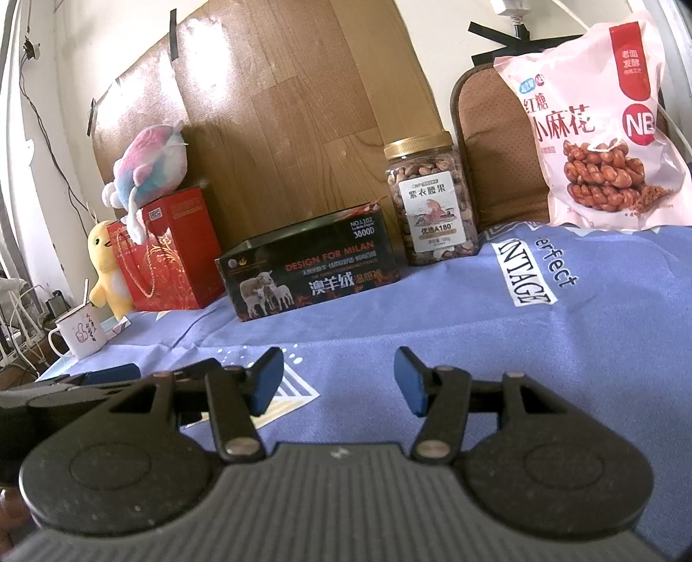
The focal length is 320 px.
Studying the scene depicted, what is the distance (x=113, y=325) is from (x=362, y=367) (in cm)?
58.2

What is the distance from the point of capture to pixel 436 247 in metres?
0.366

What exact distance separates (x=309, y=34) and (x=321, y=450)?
1.666ft

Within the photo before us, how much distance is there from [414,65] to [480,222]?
0.243 metres

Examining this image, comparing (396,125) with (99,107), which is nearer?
(396,125)

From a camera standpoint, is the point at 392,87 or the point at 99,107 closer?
the point at 392,87

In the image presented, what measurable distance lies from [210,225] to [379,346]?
16.55 inches

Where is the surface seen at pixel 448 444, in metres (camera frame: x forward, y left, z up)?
(0.058, -0.023, -0.035)

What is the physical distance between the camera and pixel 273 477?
48 mm

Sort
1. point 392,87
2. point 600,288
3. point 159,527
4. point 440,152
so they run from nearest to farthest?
point 159,527 < point 600,288 < point 440,152 < point 392,87

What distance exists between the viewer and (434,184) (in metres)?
0.341

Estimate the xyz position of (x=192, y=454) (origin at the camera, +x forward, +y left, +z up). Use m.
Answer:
(0.052, 0.028, -0.035)

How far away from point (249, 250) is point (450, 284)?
21.8 cm

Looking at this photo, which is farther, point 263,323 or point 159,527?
point 263,323

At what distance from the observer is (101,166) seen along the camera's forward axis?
607 mm

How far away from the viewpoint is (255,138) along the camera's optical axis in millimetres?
481

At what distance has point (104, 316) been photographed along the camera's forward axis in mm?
588

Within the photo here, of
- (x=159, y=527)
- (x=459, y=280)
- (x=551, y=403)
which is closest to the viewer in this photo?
(x=159, y=527)

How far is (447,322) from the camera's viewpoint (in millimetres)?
234

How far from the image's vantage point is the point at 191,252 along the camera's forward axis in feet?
1.602

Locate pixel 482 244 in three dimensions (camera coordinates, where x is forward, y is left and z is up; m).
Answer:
(0.371, -0.180, 0.041)

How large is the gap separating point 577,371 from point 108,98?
909 mm

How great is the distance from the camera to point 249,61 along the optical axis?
1.370 ft
